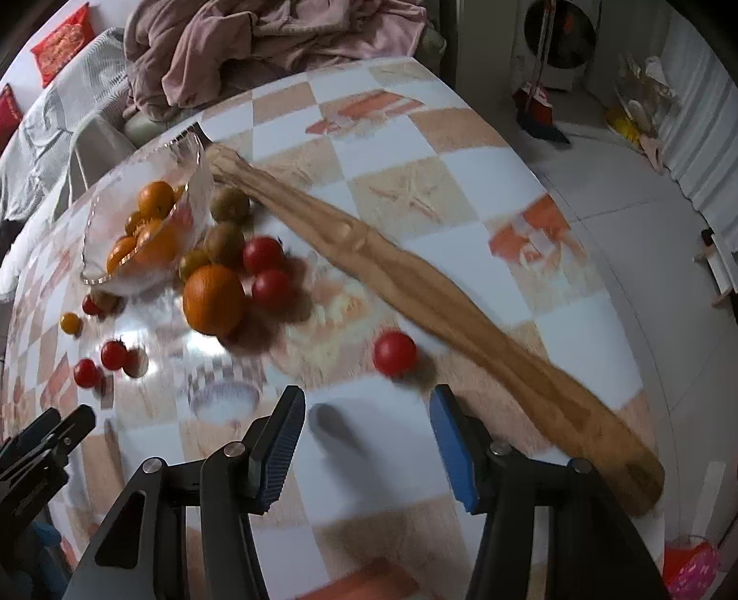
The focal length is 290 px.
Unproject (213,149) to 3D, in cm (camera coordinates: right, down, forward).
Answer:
(-14.4, -14.3, 22.0)

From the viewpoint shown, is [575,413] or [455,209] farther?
[455,209]

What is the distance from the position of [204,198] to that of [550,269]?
210 mm

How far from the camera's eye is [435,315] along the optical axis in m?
0.127

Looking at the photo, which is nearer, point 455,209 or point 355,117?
point 455,209

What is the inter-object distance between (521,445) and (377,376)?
7.6 centimetres

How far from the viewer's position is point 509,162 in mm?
175

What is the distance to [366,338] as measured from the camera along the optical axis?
138 millimetres

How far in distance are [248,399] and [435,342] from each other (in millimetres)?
96

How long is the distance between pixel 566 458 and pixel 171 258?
24.1 cm

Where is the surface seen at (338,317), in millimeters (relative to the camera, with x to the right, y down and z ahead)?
(-15, 8, 144)

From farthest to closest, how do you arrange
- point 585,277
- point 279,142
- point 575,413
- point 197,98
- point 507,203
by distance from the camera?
point 197,98
point 279,142
point 507,203
point 585,277
point 575,413

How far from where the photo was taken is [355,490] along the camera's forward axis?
109 millimetres

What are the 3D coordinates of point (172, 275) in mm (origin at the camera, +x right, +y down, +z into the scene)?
(-136, -19, 170)

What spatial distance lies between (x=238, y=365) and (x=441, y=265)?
0.117 meters

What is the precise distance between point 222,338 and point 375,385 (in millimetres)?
88

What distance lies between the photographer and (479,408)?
118 mm

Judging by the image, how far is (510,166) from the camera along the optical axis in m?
0.173

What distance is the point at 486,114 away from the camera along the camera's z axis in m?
1.095

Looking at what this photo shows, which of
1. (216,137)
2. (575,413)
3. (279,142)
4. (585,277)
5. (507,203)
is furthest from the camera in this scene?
(216,137)

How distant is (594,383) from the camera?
11.1 centimetres

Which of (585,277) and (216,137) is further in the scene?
(216,137)

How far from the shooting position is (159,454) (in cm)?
12.0
